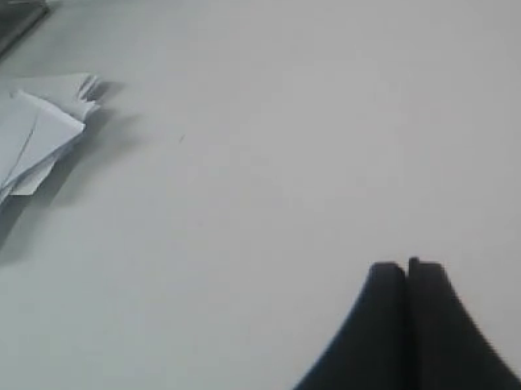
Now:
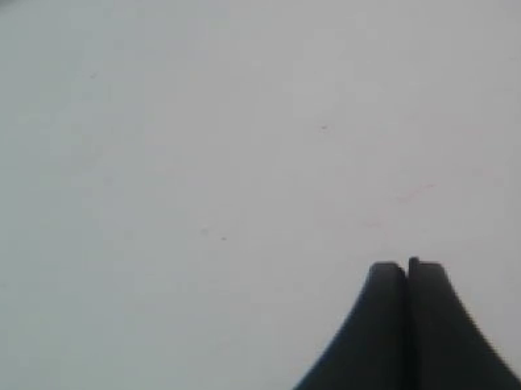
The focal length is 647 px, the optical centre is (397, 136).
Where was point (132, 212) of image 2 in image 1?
[238, 351]
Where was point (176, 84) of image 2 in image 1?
[266, 230]
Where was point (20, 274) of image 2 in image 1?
out of view
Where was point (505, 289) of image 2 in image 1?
out of view
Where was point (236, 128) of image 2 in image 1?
[319, 271]
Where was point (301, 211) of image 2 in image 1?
hidden
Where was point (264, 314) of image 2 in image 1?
out of view
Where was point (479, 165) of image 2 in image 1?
out of view
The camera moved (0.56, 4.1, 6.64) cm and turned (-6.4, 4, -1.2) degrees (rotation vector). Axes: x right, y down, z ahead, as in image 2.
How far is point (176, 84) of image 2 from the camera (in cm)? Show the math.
In image 1: (266, 230)
Lens distortion: small
Without the rotation = (266, 230) rotated by (6.4, -4, 1.2) degrees = (219, 155)
Shift in y = 155 - 84 = 71 px
Pixels from centre = 155 - 136 = 19 px
Depth = (focal length * move down - pixels from centre * move ahead) / shift = (647 * 4.1 - 19 * 6.64) / 71 = (2652.7 - 126.16) / 71 = 2526.54 / 71 = 35.6 cm
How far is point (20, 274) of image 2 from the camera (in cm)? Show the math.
In image 1: out of view, so can't triangulate
Depth ≈ 27.6 cm
